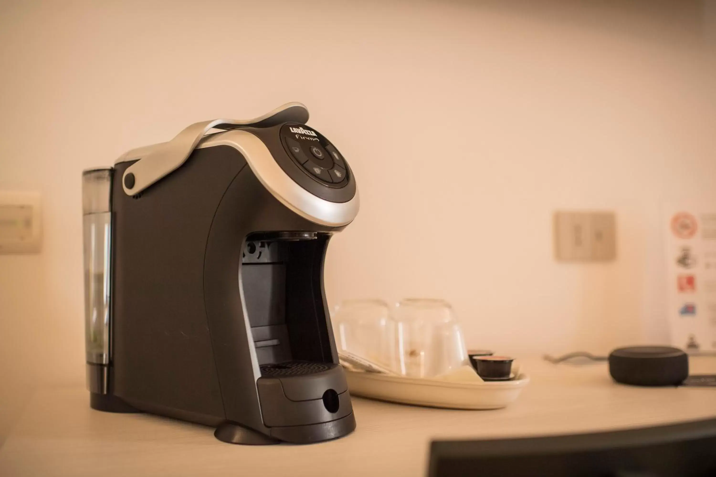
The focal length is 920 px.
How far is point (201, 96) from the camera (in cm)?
115.3
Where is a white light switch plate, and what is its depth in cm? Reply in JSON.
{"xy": [585, 236], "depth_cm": 138.9}
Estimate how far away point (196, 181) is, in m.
0.85
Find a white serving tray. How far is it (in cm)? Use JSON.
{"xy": [436, 390], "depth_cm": 94.8}
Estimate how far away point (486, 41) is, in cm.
133.5
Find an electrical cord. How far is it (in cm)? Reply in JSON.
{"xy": [575, 355], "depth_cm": 130.5}
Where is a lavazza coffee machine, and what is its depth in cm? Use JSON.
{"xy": [220, 280], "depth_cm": 83.3}
